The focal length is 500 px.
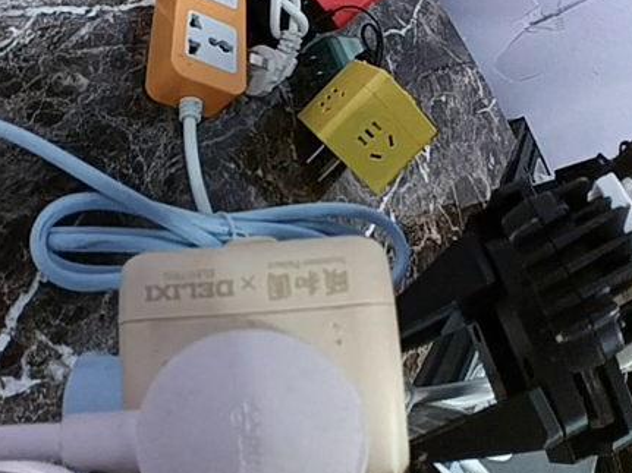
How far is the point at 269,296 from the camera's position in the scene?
9.5cm

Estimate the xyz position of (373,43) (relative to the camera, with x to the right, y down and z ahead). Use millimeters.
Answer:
(56, -180, 446)

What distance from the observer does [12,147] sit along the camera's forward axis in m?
0.202

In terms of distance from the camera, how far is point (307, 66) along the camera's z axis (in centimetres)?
36.6

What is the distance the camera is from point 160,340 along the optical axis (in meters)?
0.091

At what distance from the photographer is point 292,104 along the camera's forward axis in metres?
0.347

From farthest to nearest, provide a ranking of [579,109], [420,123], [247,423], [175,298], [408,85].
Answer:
[579,109]
[408,85]
[420,123]
[175,298]
[247,423]

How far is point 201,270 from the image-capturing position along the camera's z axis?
0.317 feet

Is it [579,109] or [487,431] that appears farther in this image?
[579,109]

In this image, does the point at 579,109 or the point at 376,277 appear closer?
the point at 376,277

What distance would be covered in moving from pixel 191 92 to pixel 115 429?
0.703 ft

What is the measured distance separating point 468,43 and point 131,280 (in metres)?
0.724

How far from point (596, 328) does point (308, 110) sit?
240 millimetres

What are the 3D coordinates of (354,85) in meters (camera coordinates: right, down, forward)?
(0.024, -0.093, 0.301)

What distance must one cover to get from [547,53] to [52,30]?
0.660m

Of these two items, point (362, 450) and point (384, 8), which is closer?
point (362, 450)

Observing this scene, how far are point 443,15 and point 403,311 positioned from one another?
0.554 m

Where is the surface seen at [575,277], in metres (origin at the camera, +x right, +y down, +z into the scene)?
(0.082, 0.013, 0.145)

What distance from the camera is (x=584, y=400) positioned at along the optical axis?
0.147m

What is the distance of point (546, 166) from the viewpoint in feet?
2.438

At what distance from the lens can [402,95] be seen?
0.298m

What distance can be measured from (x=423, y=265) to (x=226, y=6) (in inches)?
10.12

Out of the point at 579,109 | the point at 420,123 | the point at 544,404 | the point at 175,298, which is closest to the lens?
the point at 175,298
